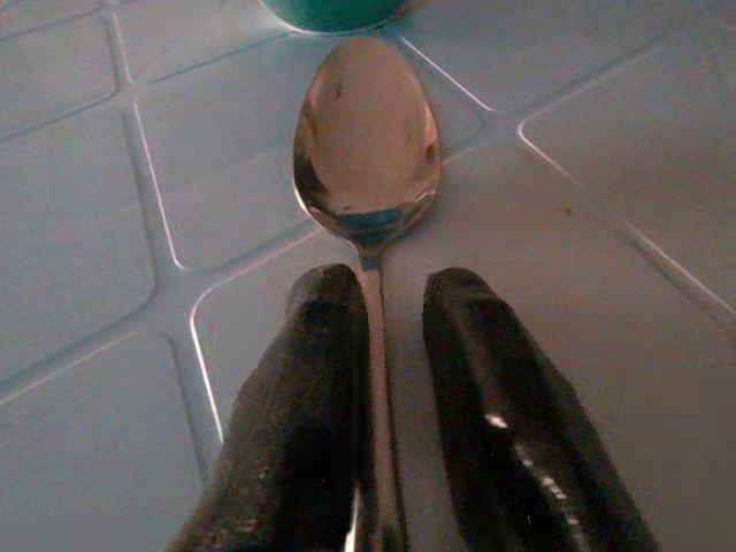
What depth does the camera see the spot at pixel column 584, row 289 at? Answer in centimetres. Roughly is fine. 10 cm.
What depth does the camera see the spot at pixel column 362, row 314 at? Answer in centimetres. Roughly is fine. 9 cm.
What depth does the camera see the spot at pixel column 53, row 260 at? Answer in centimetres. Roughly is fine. 12 cm.
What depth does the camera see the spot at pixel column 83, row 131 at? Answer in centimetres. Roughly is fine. 16 cm.
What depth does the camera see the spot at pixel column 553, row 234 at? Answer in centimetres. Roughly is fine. 11 cm.
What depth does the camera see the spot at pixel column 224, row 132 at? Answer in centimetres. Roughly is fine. 15 cm.
